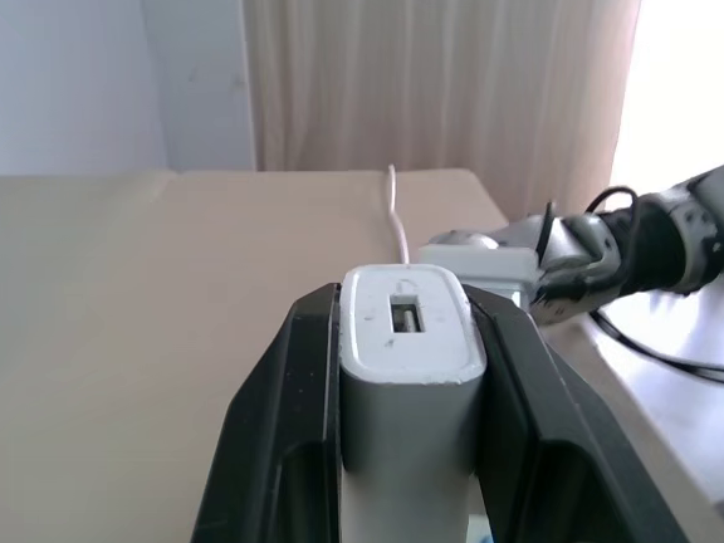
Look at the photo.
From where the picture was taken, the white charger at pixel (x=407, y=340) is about 3 in away.
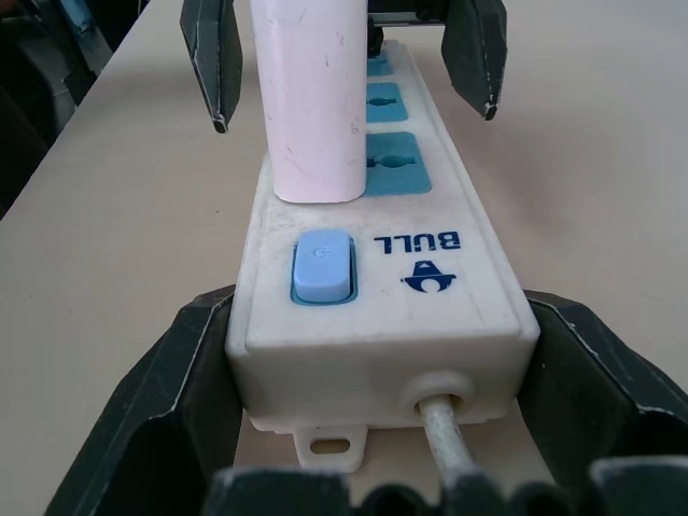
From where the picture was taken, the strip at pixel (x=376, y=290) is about 3 in away.
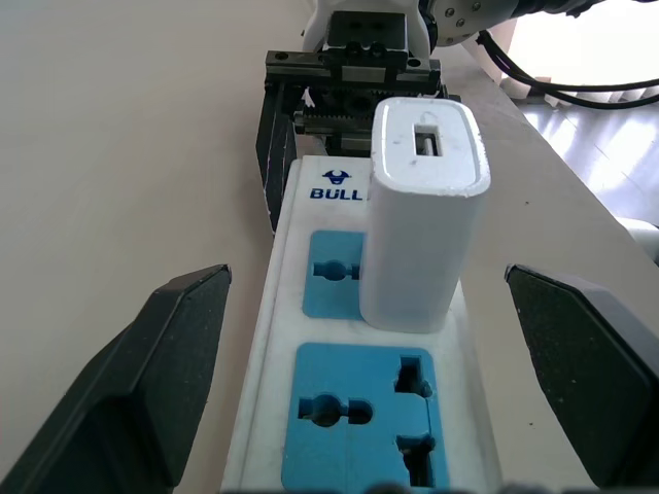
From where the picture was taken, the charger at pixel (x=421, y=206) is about 3 in away.
